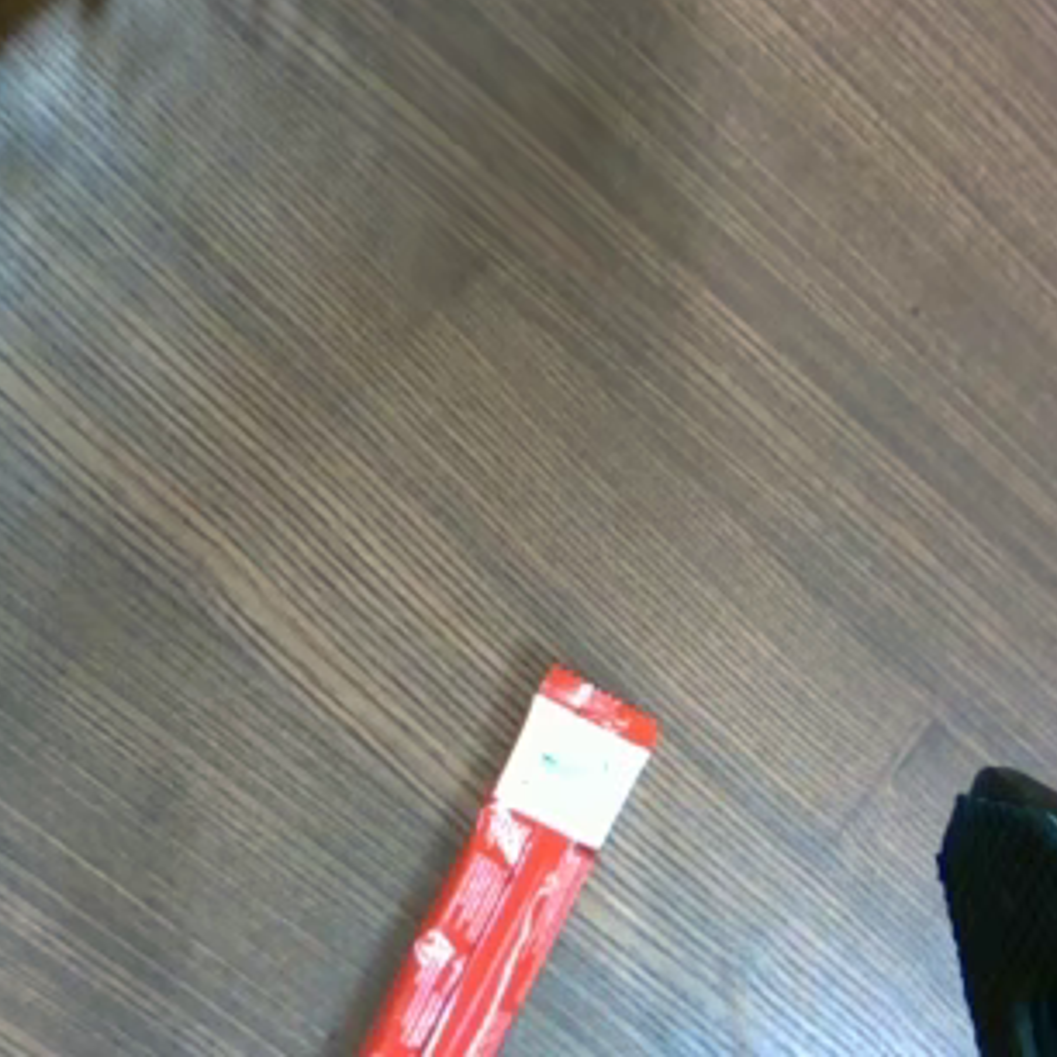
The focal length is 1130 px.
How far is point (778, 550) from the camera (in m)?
0.278
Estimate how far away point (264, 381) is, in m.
0.252
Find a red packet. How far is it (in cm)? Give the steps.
Pixel: (582, 751)
Edges: (462, 860), (567, 913)
Size in pixels = √((567 − 462)² + (913 − 860)²) = 118 px
Actual size ≈ 2.8 cm
Depth = focal length × actual size / size in pixels = 1130 × 2.8 / 118 = 26.8 cm
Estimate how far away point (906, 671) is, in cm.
28.5
